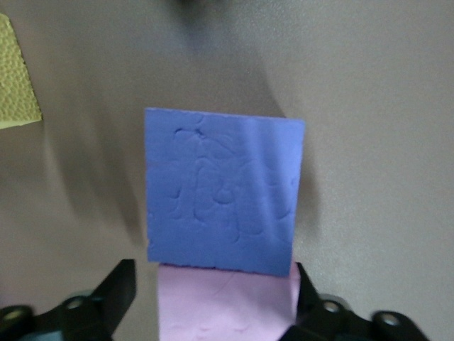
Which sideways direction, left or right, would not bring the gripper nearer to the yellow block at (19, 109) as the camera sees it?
right
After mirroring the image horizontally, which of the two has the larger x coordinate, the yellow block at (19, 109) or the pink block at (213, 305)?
the yellow block
